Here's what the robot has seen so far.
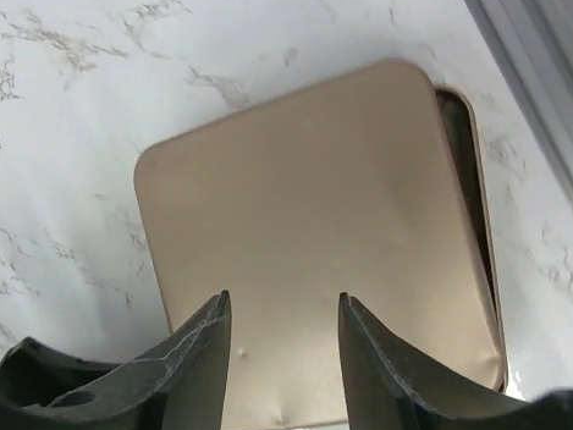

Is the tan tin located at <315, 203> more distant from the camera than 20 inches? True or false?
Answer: False
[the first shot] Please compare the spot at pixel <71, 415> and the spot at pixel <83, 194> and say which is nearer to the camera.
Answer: The spot at pixel <71, 415>
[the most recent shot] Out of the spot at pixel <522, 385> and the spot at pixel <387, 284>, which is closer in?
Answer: The spot at pixel <387, 284>
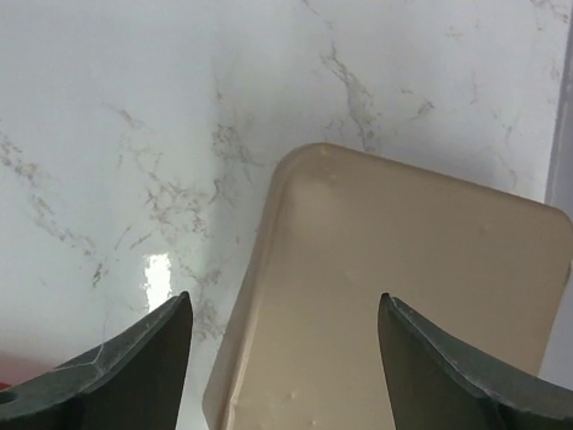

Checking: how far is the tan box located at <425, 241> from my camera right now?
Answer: 9.4 inches
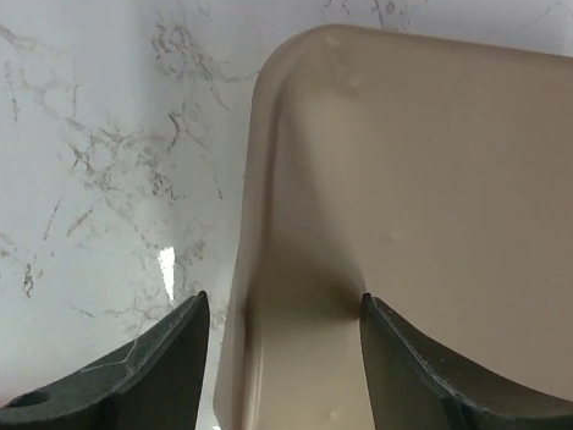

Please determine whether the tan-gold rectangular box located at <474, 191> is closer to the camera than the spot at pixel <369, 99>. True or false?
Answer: False
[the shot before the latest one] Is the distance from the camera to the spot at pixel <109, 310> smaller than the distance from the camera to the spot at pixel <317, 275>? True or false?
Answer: False
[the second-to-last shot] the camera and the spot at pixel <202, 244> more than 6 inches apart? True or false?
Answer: True
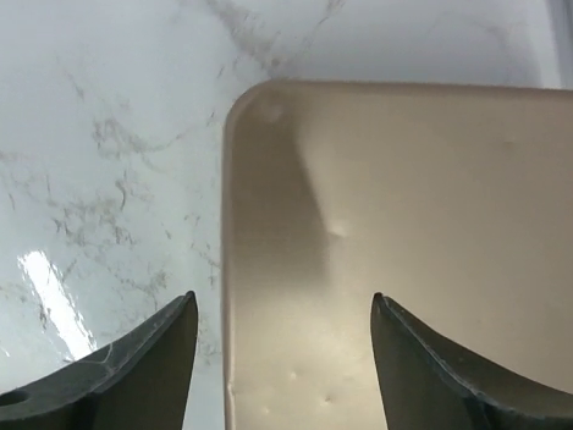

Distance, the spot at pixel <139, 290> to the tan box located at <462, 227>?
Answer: 6.5 inches
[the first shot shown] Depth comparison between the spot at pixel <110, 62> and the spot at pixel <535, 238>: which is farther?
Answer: The spot at pixel <110, 62>
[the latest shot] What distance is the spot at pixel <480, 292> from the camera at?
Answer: 8.0 inches
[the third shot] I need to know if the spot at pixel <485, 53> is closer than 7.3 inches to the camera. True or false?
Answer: True
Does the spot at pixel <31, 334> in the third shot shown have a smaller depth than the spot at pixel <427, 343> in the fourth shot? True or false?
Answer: False
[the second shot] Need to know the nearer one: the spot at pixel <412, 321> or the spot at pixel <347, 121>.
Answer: The spot at pixel <412, 321>
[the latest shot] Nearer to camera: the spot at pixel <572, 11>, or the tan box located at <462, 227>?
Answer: The tan box located at <462, 227>
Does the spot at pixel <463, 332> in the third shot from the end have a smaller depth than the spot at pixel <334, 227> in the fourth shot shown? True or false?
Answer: False
